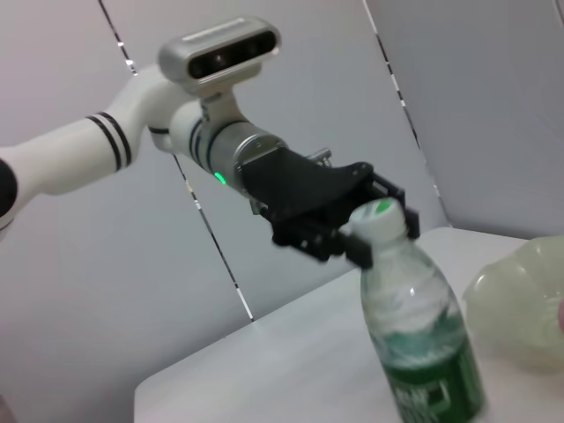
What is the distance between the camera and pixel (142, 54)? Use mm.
824 mm.
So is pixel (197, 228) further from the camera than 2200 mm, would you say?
No.
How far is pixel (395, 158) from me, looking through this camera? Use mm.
953 mm.
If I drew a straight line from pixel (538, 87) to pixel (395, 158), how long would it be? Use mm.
346 mm.
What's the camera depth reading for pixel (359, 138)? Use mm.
932 mm.
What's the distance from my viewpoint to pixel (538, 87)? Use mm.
625 mm.
